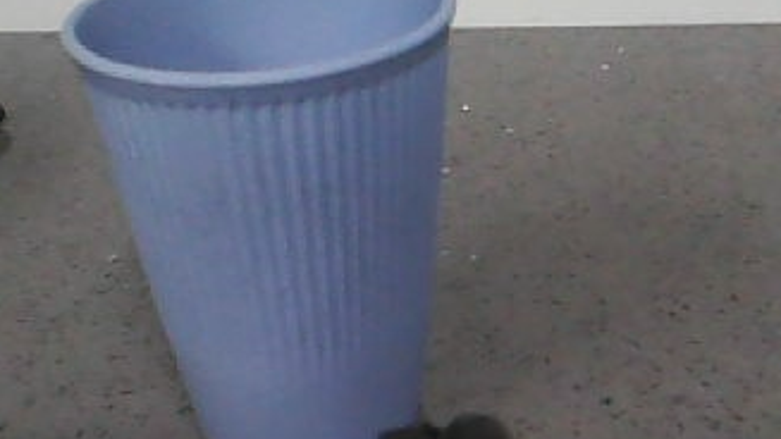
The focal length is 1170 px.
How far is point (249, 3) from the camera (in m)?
0.29
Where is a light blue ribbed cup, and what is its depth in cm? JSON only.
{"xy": [263, 87], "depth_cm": 21.5}
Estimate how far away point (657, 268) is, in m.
0.35
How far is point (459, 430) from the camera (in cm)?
11.1
